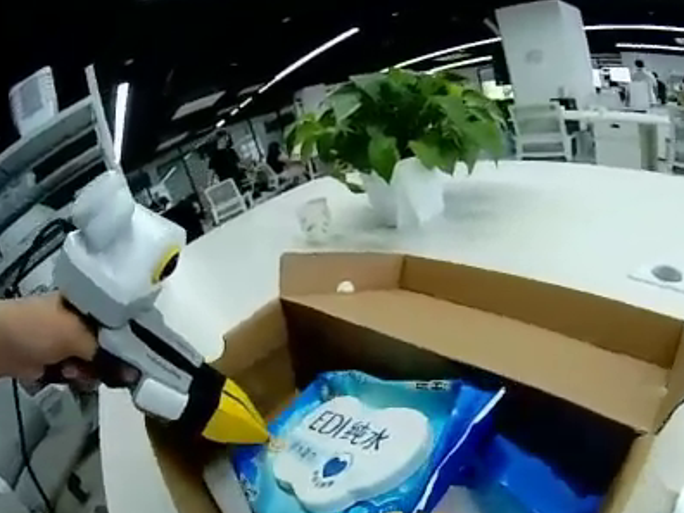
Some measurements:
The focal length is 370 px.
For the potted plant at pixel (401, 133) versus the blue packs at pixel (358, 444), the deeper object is the potted plant.
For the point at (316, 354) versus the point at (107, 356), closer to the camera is the point at (107, 356).
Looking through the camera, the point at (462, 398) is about 0.146 m away.
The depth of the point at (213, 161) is 5.981 m.
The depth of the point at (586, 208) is 0.532 m.
